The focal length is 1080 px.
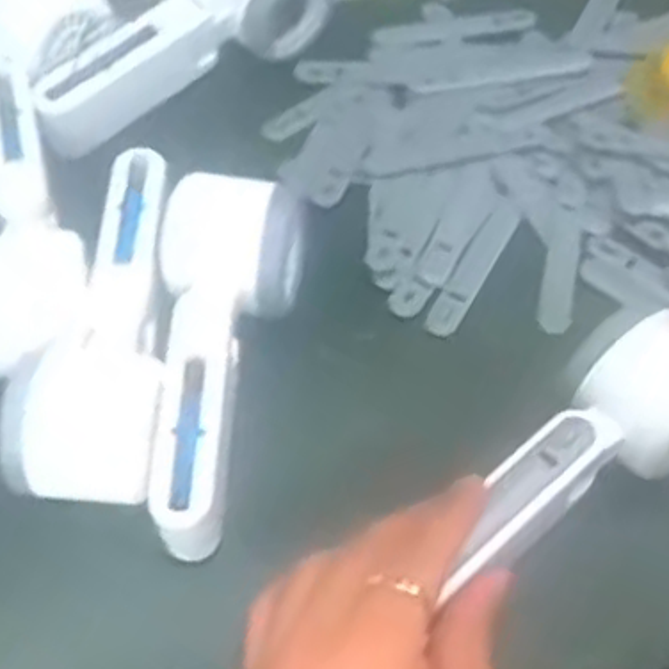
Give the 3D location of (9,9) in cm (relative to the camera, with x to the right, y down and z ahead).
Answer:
(-15.7, -15.7, 53.2)

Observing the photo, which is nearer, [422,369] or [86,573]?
[86,573]

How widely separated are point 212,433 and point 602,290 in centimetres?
19.9

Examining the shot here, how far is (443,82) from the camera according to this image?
56.8 cm

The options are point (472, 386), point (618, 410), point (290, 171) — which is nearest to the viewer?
point (618, 410)

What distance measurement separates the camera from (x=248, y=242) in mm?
462

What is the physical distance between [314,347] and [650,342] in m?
0.145

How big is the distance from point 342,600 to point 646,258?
24.7cm

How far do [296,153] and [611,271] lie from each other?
0.164 metres

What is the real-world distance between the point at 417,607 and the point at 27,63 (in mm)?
338

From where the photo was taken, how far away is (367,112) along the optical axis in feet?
1.829

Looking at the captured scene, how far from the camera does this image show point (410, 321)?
0.488 meters

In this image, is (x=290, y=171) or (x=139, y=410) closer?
(x=139, y=410)

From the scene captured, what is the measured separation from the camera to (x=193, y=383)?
0.428 m

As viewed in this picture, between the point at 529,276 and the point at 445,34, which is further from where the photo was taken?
the point at 445,34

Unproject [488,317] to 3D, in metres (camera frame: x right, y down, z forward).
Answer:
(0.070, -0.008, 0.487)

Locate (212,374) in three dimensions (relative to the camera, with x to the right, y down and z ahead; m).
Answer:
(-0.048, 0.016, 0.432)

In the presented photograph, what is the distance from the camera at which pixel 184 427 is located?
1.355 feet

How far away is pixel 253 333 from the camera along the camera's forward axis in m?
0.466

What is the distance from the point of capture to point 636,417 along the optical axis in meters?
0.416

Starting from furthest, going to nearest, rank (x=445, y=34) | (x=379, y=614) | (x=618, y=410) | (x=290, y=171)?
(x=445, y=34) → (x=290, y=171) → (x=618, y=410) → (x=379, y=614)

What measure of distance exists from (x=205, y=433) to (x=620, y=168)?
0.839 ft

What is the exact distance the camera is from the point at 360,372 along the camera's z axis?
0.474 meters
